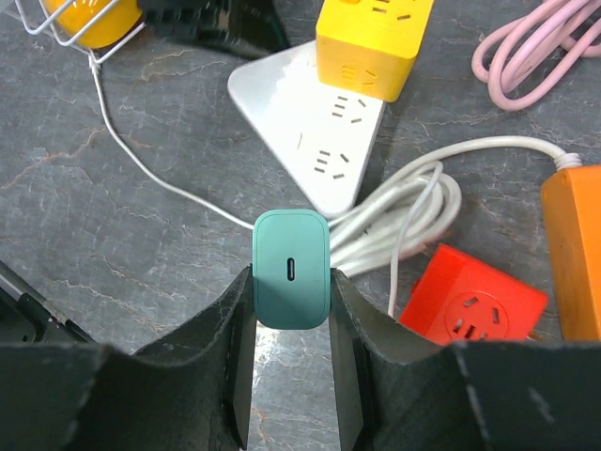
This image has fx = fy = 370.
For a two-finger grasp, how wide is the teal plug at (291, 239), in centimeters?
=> That'd be about 2.7 cm.
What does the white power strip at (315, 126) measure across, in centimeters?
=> 7.2 cm wide.
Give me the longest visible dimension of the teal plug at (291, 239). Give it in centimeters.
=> Best guess, 4.3 cm.
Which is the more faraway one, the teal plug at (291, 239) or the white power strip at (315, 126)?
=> The white power strip sits farther back.
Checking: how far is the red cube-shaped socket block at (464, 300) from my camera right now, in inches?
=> Estimated at 7.7 in.
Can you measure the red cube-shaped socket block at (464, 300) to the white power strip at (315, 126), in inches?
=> Roughly 6.0 in.
